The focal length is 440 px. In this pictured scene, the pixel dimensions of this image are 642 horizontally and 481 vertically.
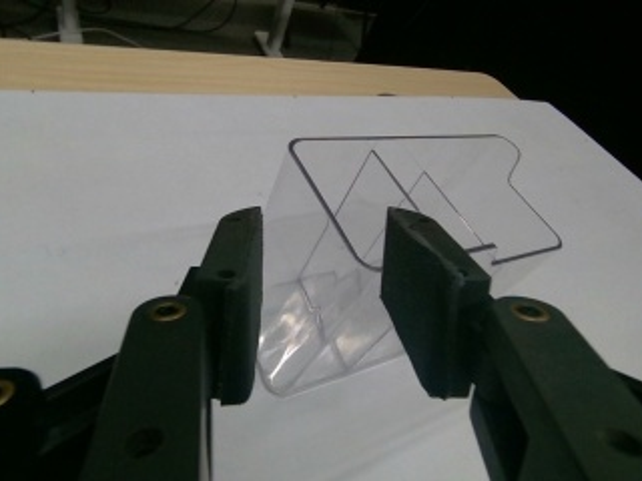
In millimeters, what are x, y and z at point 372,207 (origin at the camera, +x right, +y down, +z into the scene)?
(22, -15, 195)

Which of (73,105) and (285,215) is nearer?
(285,215)

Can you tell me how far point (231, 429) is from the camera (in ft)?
0.60

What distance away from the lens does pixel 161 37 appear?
156.3 centimetres

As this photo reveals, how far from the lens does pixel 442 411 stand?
226 mm

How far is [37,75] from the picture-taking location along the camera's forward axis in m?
0.31

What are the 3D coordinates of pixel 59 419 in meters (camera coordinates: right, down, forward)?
(-0.038, 0.026, 0.061)

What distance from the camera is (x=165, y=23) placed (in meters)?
1.63

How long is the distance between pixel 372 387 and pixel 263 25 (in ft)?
6.57

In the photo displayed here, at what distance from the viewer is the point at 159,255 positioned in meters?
0.23

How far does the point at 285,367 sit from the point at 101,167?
0.16 metres

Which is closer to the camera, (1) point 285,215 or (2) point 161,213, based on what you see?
(1) point 285,215

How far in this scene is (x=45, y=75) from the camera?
0.31 meters

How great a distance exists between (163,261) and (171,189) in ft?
0.18

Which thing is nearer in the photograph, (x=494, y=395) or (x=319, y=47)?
(x=494, y=395)

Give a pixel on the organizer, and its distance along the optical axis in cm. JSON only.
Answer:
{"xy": [432, 189], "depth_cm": 21.5}

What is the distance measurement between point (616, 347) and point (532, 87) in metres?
0.85

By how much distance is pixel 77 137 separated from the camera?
25.8 centimetres
